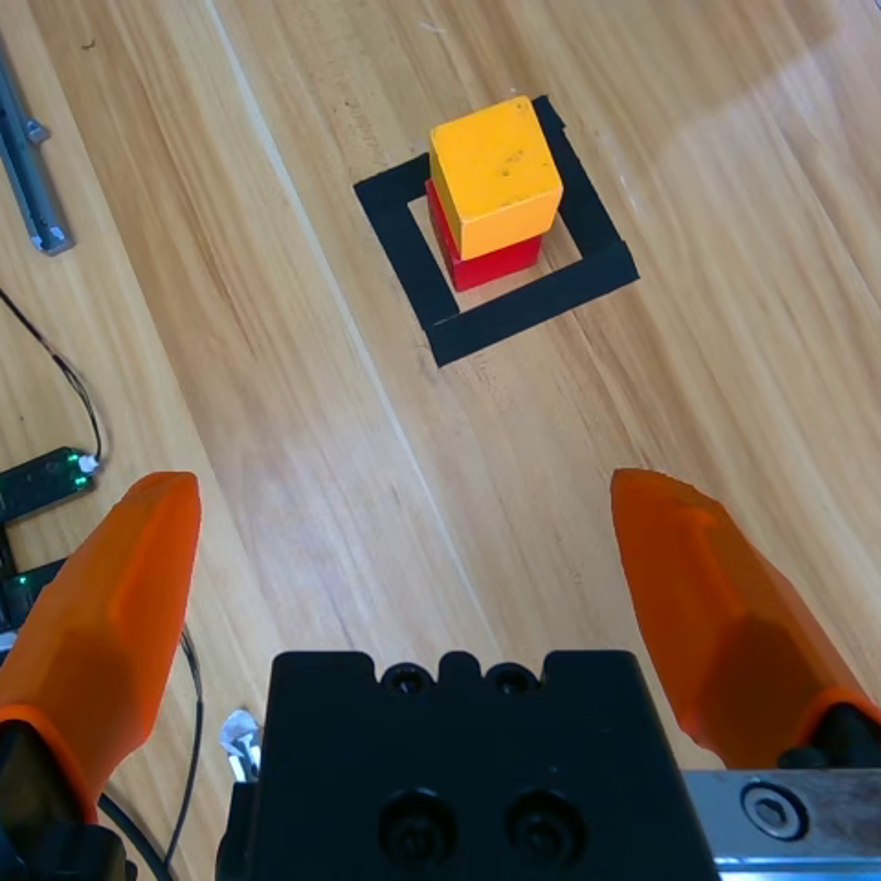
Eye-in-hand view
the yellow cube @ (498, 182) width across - 4.3 cm
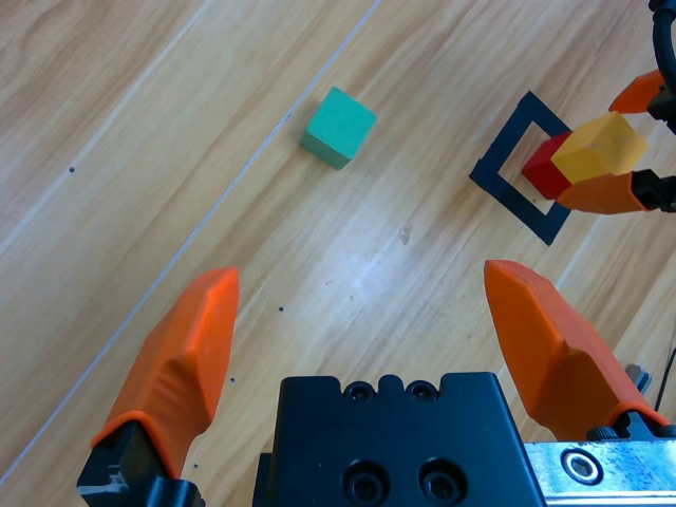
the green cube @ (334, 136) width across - 3.9 cm
